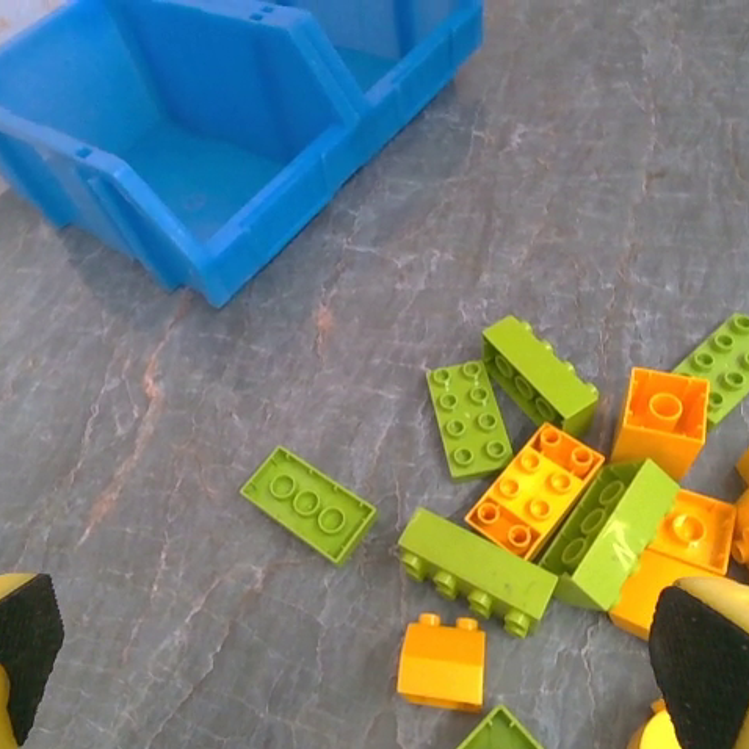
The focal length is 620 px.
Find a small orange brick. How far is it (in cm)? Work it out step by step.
Pixel: (442, 662)
Edge pixels: (400, 657), (484, 666)
Span in the image = √((484 − 400)² + (666 − 657)²) = 84 px
Real span ≈ 3.2 cm
Depth = focal length × real span / span in the image = 620 × 3.2 / 84 = 23.6 cm
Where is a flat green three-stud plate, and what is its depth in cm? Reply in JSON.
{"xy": [306, 503], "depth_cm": 30.5}
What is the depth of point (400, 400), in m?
0.338
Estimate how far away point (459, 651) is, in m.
0.239
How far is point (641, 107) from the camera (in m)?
0.437
